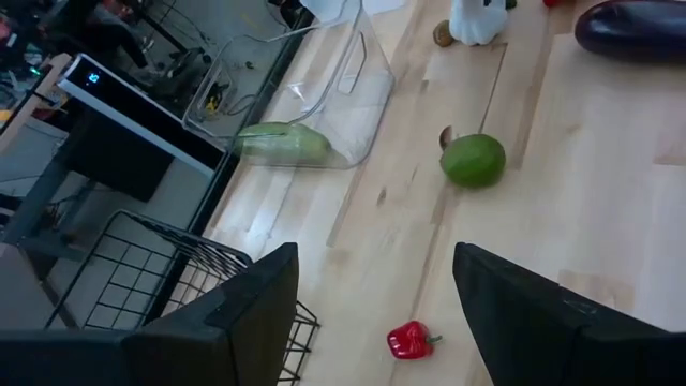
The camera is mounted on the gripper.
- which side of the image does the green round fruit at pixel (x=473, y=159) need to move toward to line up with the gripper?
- left
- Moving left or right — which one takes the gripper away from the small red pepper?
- left
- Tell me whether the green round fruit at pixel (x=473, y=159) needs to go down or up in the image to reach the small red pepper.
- down
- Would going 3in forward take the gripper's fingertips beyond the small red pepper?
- no
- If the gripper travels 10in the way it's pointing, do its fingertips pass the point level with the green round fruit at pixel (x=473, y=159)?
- yes
